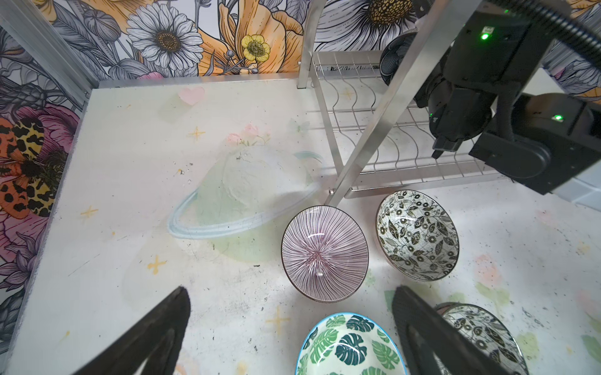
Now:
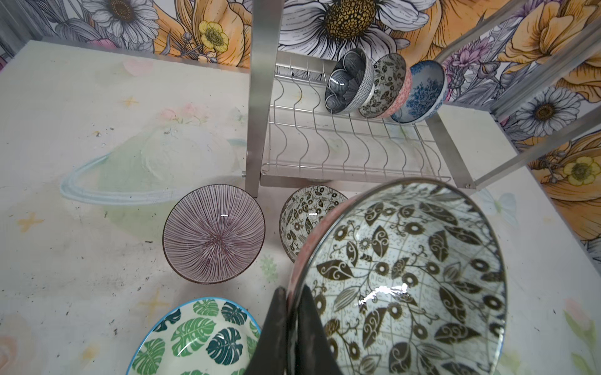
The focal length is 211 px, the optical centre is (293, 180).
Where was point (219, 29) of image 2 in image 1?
[261, 40]
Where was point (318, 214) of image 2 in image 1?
[400, 215]
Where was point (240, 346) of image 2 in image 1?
[364, 348]
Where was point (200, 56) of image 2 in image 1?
[242, 70]
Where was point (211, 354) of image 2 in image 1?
[340, 358]
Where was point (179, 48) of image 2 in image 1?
[222, 66]
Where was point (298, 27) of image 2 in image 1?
[340, 22]
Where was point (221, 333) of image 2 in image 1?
[342, 338]
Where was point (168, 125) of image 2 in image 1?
[237, 150]
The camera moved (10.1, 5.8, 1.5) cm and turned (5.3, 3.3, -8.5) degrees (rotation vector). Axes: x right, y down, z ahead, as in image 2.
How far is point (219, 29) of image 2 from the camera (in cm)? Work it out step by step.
Same point in image 1: (261, 40)
Lens distortion: small, but non-square pixels can throw off triangulation
Depth ~ 44.6 cm
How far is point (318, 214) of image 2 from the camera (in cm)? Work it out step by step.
Same point in image 1: (400, 215)
Lens distortion: small
With the camera's turn undone = (400, 215) rotated by (-5.3, -3.3, 8.5) degrees = (380, 249)
Parallax in x = 380 - 318 = 62 px
Pixels from centre = 380 - 293 = 87 px
Depth = (focal length * move right - pixels from centre * move ahead) / parallax = (211 * 10.1 - 87 * 1.5) / 62 = (2131.1 - 130.5) / 62 = 2000.6 / 62 = 32.3 cm
